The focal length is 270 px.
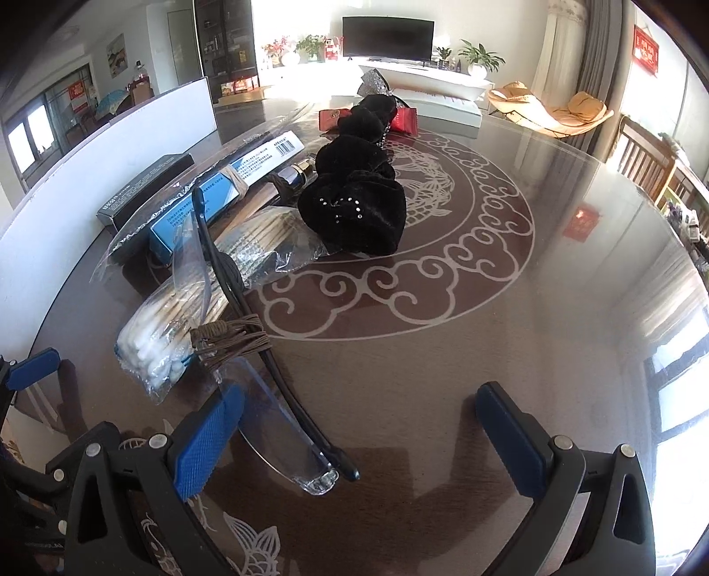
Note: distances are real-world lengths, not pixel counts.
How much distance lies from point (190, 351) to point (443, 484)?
0.124 metres

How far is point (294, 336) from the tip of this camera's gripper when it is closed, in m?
0.038

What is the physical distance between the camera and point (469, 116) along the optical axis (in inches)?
12.70

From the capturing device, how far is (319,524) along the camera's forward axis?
0.081 m

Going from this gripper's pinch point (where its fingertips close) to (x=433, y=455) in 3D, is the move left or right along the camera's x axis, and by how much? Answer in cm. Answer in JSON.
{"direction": "right", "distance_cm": 3.0}

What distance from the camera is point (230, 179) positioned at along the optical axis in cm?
15.3

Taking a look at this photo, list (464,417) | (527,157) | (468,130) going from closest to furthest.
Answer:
(464,417), (527,157), (468,130)

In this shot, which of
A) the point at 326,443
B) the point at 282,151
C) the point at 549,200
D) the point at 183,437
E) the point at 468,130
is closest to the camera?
the point at 183,437

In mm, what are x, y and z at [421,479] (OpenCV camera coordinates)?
(26, 71, 93)

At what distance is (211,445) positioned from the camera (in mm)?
73

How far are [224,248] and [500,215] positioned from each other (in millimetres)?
199

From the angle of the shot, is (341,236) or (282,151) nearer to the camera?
(341,236)

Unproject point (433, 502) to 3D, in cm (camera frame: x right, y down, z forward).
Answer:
(3.0, 8.0, 8.7)

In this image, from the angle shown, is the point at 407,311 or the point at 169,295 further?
the point at 407,311

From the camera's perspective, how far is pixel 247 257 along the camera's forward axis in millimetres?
130

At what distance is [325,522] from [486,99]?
2.876 m

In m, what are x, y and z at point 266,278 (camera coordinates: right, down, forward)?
(-0.052, -0.014, 0.146)

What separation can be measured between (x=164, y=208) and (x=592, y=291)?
294mm

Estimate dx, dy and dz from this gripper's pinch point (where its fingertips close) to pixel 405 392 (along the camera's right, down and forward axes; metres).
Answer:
(0.020, 0.002, -0.014)

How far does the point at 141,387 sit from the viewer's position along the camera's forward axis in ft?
0.358

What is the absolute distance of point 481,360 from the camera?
0.403 ft

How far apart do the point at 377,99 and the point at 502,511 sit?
348 millimetres

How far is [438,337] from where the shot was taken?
5.13 inches

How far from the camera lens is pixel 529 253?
0.548ft

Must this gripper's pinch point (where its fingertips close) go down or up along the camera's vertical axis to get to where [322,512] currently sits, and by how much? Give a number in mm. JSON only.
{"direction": "down", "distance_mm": 46}

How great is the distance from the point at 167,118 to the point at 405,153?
0.318m

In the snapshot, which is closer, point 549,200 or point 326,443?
point 326,443
